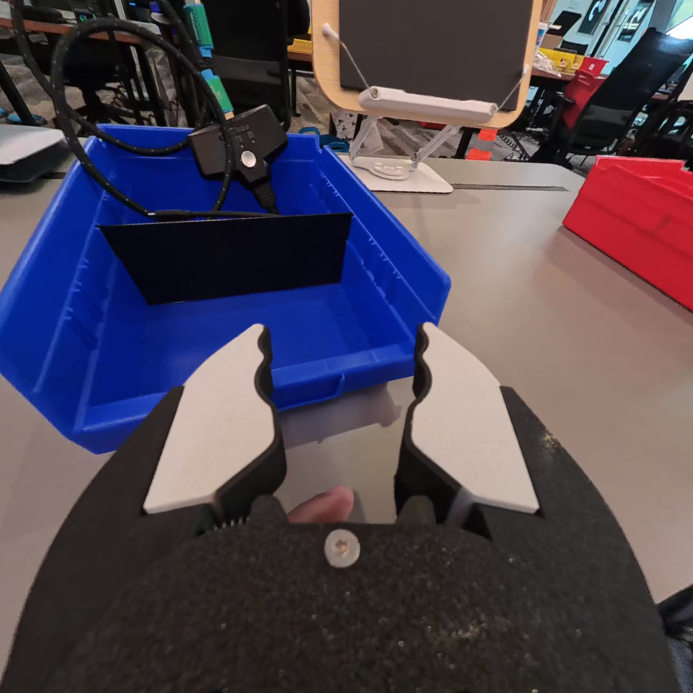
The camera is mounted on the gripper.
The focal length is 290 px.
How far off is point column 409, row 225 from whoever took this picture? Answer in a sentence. In camera coordinates, point column 409, row 225 has a depth of 0.44 m.
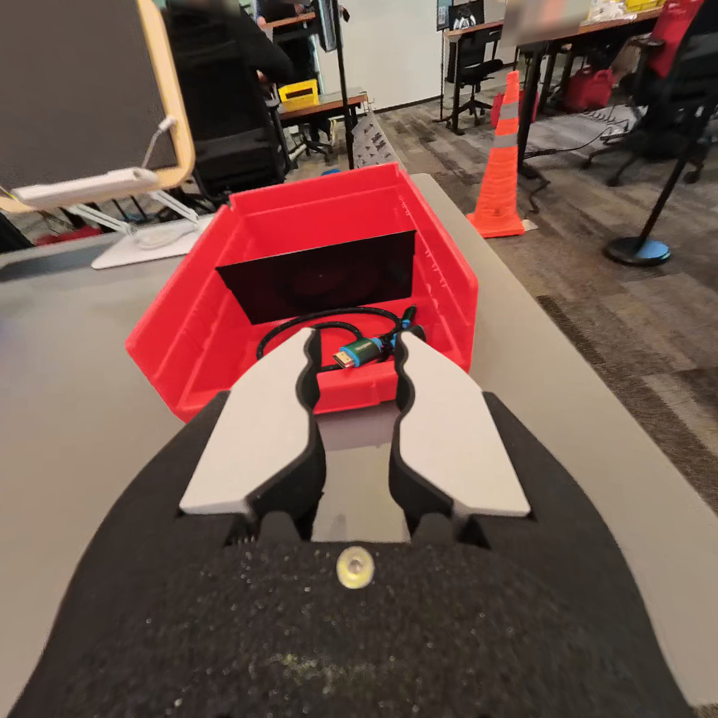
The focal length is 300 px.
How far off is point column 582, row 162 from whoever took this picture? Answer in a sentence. In camera coordinates, point column 582, row 162 has a depth of 2.34 m.
